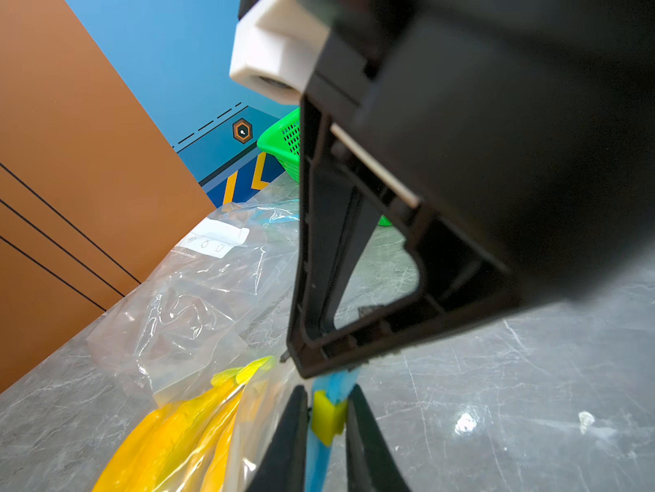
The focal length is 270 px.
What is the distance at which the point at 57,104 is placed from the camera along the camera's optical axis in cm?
40.6

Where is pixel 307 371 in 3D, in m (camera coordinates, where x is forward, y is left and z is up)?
(0.092, 0.007, -0.039)

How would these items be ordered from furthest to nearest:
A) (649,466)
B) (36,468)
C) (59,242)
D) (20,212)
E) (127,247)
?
1. (127,247)
2. (59,242)
3. (20,212)
4. (36,468)
5. (649,466)

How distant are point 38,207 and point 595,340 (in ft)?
2.300

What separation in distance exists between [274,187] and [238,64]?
498mm

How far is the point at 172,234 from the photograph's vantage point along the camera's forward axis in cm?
55.7

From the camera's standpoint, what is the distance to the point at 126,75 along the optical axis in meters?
0.444

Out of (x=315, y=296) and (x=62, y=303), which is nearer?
(x=315, y=296)

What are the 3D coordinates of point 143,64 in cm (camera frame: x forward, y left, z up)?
(45.1, 30.5, 28.1)

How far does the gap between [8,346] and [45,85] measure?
1.303 feet

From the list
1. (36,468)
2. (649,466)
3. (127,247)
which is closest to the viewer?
(649,466)

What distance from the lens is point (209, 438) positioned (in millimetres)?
214

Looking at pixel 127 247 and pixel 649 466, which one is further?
pixel 127 247

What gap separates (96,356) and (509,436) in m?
0.526

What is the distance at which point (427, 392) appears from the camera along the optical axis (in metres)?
0.229

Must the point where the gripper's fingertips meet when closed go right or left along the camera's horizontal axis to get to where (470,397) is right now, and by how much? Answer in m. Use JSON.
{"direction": "right", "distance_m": 0.111}

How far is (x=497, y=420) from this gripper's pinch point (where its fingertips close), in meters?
0.176

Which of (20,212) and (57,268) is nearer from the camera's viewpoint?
(20,212)

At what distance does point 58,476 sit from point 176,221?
0.377m

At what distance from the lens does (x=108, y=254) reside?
504 mm

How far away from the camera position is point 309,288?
0.293 ft

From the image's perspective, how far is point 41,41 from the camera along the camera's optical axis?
38.0cm

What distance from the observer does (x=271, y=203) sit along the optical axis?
544 millimetres

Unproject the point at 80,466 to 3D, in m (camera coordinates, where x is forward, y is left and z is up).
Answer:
(0.307, 0.271, -0.227)

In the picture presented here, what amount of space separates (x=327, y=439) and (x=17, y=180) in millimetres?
576

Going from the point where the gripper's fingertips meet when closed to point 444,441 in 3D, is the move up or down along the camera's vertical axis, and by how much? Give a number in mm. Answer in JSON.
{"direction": "down", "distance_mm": 86}

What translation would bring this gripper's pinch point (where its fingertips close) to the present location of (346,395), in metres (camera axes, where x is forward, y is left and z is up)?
(-0.007, -0.006, 0.004)
